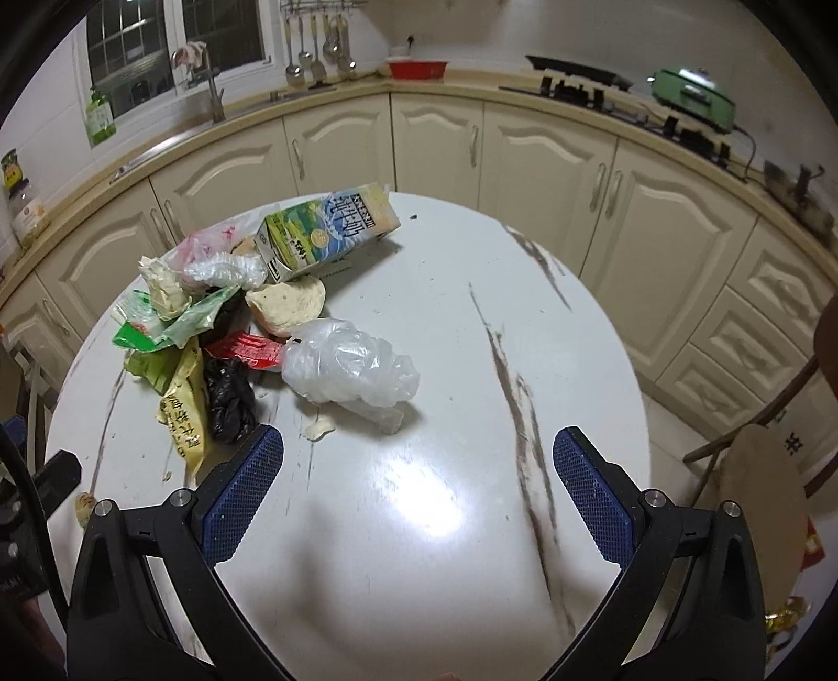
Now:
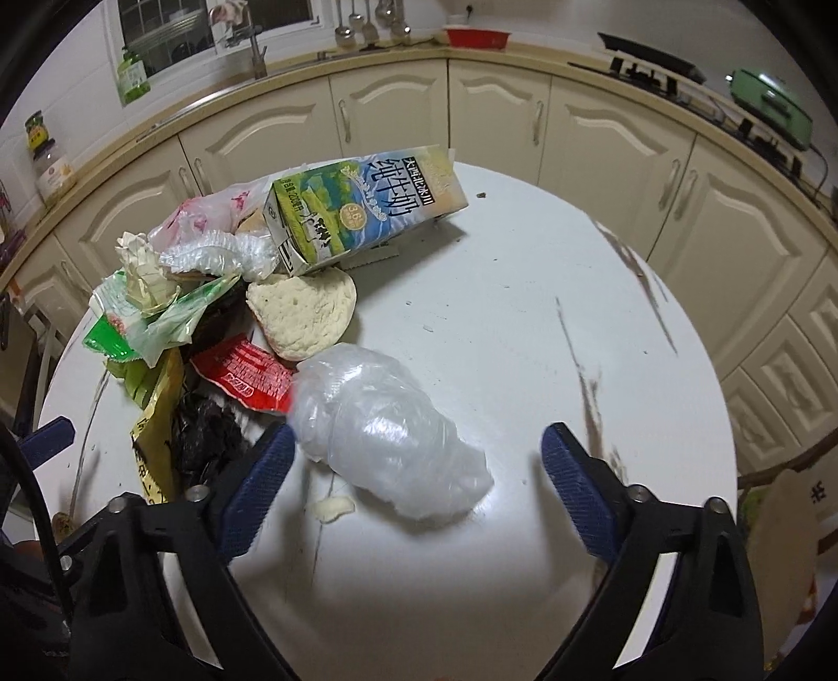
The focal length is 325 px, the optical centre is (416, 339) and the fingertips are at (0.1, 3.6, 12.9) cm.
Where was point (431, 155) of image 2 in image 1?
[371, 191]
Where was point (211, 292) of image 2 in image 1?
[223, 294]
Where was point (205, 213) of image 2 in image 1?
[209, 242]
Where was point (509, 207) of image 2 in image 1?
[435, 224]
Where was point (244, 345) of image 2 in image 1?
[245, 336]
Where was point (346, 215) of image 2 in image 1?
[315, 237]
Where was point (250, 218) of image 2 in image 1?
[240, 245]
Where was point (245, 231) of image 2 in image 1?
[239, 254]
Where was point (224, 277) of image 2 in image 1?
[230, 285]
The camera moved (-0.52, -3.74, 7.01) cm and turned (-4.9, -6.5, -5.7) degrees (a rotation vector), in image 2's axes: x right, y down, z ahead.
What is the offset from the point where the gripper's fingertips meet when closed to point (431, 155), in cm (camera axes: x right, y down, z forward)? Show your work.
Match in image 1: (371, 191)
Lens distortion: too large to triangulate
Depth by eye ≈ 18.5 cm
Right of the camera ≈ 0.9 cm
Down from the camera ≈ -11.8 cm
From the fingertips = (right, down, depth) − fingertips = (0.9, -11.8, 18.5) − (0.1, 3.6, 12.9) = (0.8, -15.4, 5.6) cm
If I closed now, would that point be between the fingertips? no
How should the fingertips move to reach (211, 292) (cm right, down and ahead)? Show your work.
Match in image 1: (223, 294)
Lens distortion: large, but it mostly cancels out here
Without the rotation = (223, 294) rotated by (4.9, 6.5, 5.7) degrees = (273, 252)
Disparity in x = 273 − 211 = 62 px
Pixels from centre = 273 − 416 = -143 px
Depth = (focal length × move right − pixels from centre × move ahead) / disparity = (325 × (-0.52) − (-143) × 7.01) / 62 = (-169 − (-1002.43)) / 62 = 833.43 / 62 = 13.4 cm
Right of the camera ≈ -9.9 cm
Down from the camera ≈ -2.3 cm
From the fingertips = (right, down, depth) − fingertips = (-9.9, -2.3, 13.4) − (0.1, 3.6, 12.9) = (-10.0, -5.9, 0.5) cm
If I closed now, would that point be between the fingertips? no
